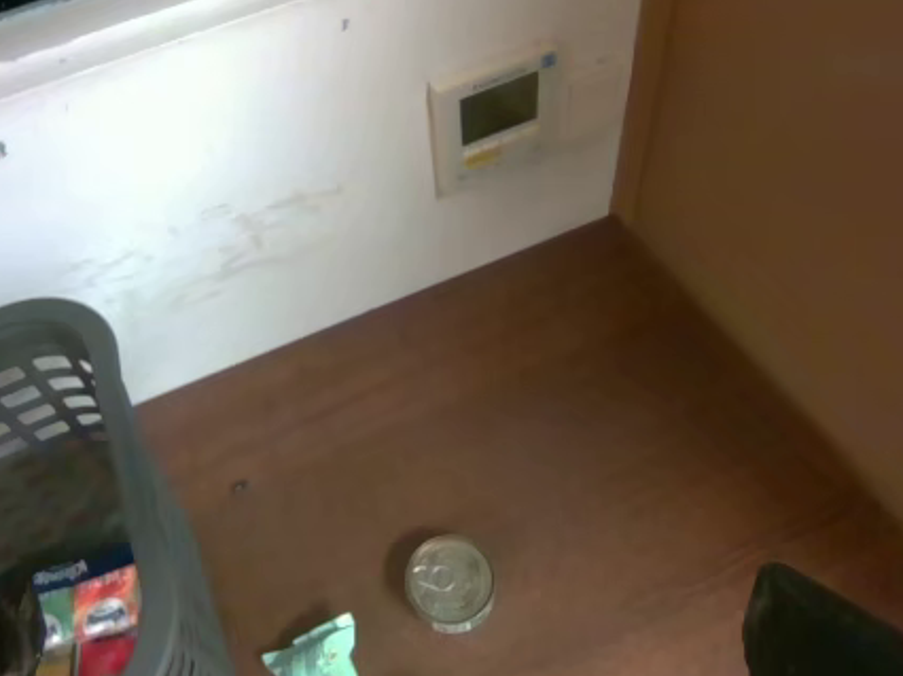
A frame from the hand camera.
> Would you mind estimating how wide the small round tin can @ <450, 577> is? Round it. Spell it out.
seven centimetres
